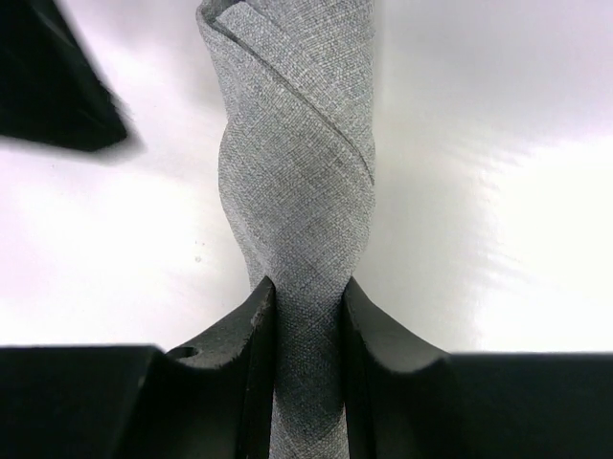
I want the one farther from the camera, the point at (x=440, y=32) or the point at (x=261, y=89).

point at (x=440, y=32)

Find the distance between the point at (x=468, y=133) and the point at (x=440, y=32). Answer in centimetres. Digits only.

3.7

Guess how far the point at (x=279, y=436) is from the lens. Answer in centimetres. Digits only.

11.8

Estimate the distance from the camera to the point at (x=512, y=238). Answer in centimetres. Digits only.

13.0

